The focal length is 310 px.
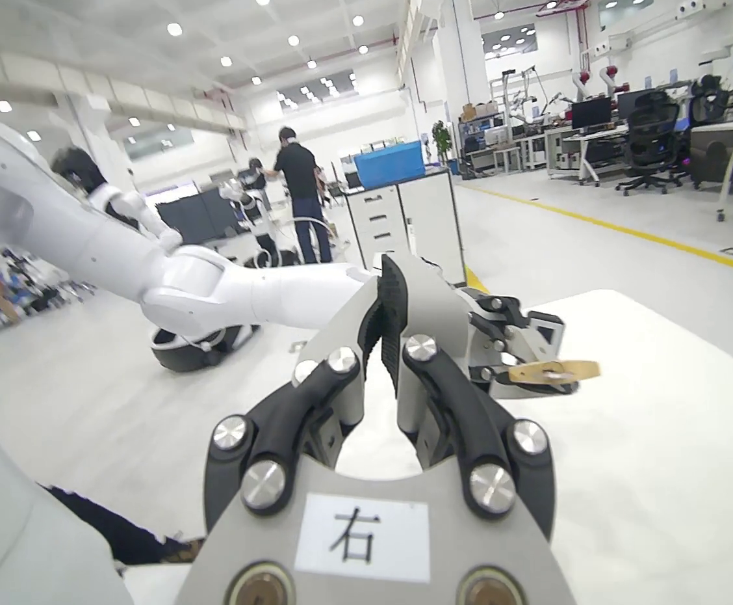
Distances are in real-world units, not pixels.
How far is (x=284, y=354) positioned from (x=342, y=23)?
6.175m

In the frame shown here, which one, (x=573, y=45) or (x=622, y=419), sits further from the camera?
(x=573, y=45)

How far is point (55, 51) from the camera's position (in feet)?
11.045

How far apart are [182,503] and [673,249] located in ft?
10.553

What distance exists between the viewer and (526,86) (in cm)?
558.1

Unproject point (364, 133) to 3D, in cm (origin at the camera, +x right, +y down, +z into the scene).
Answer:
(0.3, -354.0, 615.4)

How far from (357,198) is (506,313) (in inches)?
77.65

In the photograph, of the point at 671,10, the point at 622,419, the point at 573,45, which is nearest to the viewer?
the point at 622,419

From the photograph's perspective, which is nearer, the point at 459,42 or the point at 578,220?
the point at 578,220

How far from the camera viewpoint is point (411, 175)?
207.2 centimetres

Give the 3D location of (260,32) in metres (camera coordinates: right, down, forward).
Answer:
(-1.781, -4.557, 4.684)

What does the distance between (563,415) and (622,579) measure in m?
0.181

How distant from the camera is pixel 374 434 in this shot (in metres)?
0.469

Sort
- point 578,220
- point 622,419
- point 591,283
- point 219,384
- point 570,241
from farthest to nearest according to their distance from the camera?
point 578,220 > point 570,241 > point 219,384 > point 591,283 > point 622,419

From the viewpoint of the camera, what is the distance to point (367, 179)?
2060 millimetres

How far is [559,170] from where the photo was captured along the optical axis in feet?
16.106

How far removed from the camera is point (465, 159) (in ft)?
19.300

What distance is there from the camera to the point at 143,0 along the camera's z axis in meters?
3.185

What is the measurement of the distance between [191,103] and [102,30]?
7.786 feet

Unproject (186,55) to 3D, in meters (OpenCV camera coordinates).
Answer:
(-3.003, -4.105, 4.607)

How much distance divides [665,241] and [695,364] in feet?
8.230

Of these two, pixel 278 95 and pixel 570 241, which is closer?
pixel 570 241

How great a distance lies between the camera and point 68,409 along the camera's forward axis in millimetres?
2456
